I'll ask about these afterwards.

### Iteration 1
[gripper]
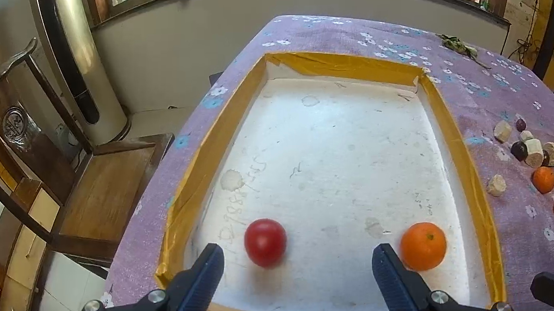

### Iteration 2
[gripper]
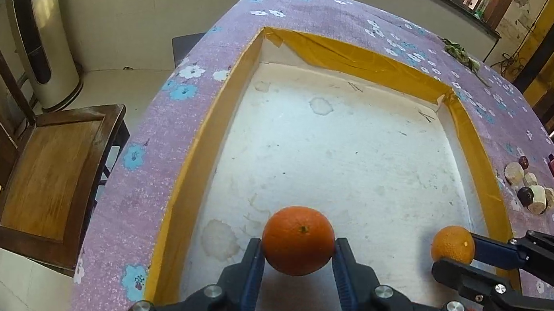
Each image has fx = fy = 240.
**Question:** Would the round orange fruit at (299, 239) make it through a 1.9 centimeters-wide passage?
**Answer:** No

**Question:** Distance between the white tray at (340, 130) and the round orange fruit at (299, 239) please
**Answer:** Roughly 12.5 centimeters

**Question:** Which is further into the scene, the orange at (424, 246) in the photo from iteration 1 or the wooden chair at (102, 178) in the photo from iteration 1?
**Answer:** The wooden chair

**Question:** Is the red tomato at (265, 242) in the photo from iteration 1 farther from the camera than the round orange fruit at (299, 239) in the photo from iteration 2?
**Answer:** Yes

